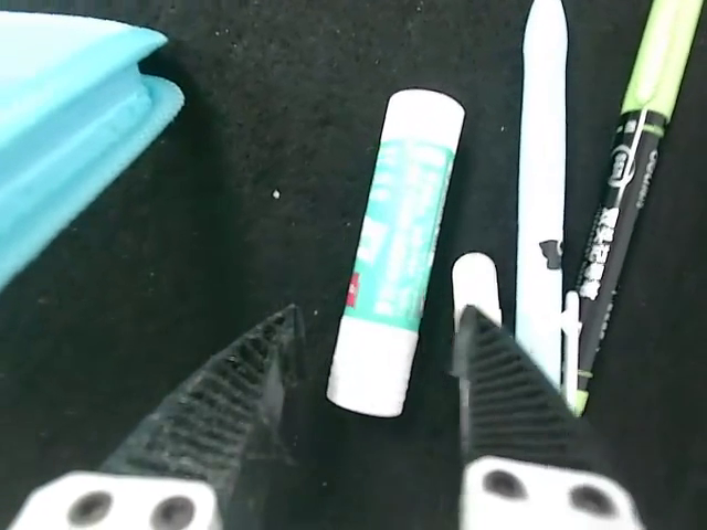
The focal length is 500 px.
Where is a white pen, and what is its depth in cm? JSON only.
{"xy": [541, 188], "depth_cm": 13.6}
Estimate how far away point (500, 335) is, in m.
0.115
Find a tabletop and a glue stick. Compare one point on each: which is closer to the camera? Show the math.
Tabletop: at (277, 110), depth ≈ 15.5 cm
Glue stick: at (397, 254), depth ≈ 13.1 cm
Comparison: 13.1 < 15.5
Answer: glue stick
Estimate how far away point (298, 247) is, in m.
0.151
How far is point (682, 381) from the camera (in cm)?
13.7
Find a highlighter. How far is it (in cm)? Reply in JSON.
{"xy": [630, 211], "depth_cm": 13.4}
